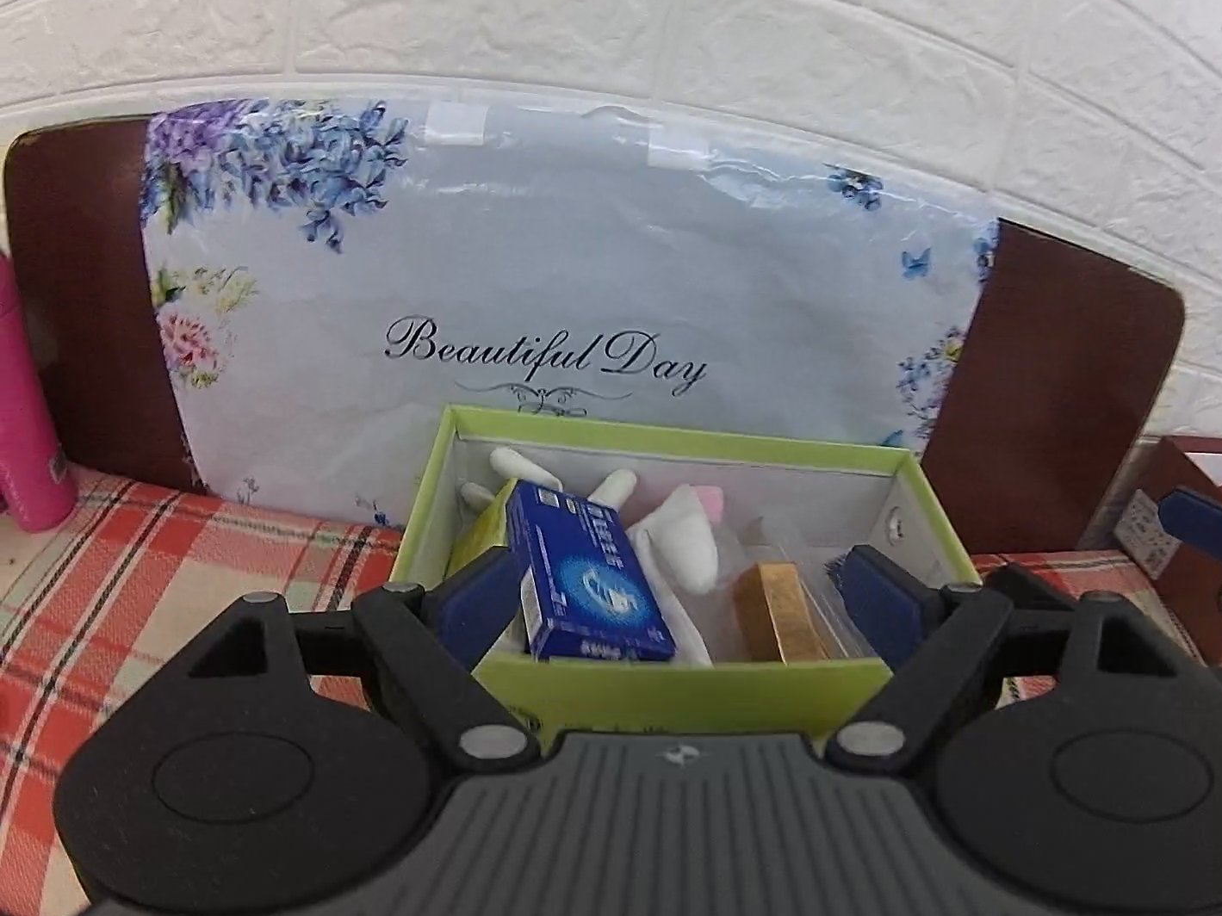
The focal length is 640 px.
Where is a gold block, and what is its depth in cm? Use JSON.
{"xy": [779, 612], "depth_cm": 28.9}
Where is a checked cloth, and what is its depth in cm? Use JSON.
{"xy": [171, 565], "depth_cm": 29.1}
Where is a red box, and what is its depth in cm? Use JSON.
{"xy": [1203, 603], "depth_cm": 36.5}
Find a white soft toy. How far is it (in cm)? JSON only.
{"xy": [679, 535], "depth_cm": 28.6}
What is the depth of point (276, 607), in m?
0.081
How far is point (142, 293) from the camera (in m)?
0.275
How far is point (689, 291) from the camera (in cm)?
32.0
